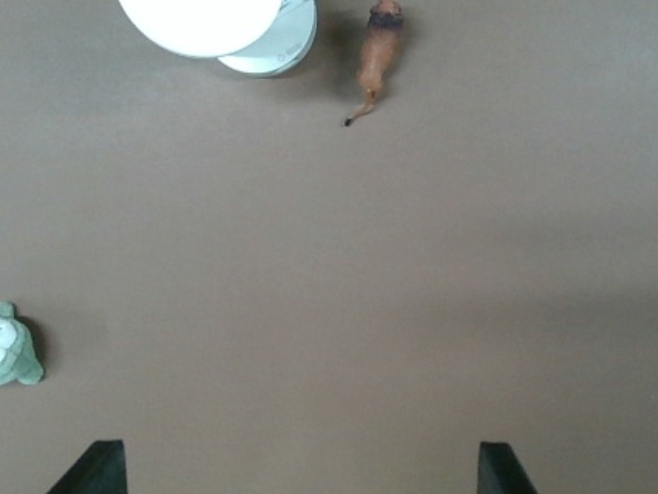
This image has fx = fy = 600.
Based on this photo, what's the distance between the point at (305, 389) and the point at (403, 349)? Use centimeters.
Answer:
12.5
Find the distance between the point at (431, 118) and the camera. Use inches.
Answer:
25.0
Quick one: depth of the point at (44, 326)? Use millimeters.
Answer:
701
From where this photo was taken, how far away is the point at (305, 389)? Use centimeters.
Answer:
69.9
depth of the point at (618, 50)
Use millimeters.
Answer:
612
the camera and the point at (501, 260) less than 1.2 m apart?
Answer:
Yep.
